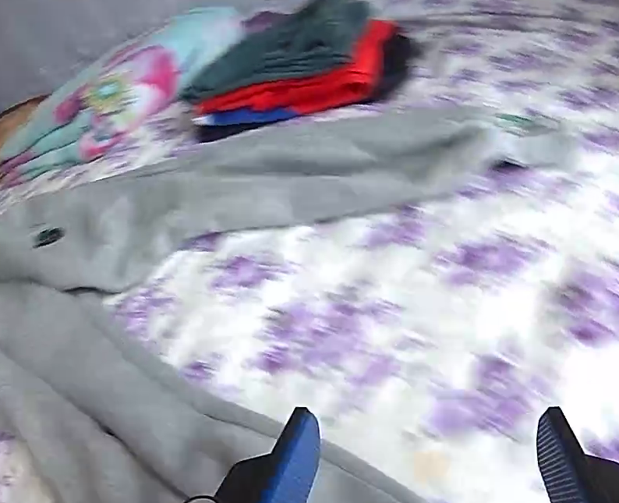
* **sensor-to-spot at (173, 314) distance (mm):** 324
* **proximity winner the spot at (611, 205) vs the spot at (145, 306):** spot at (611, 205)
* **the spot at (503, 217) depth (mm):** 288
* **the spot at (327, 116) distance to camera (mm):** 526
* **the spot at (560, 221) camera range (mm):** 265
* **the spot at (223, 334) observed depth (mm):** 292
